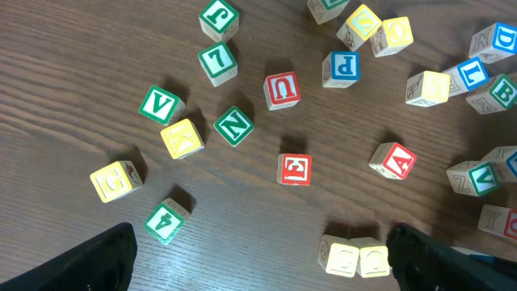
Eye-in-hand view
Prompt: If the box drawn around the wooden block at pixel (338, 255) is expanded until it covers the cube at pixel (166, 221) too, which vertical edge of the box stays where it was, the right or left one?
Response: right

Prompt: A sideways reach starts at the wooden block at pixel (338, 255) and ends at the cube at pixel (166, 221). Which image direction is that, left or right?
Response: left

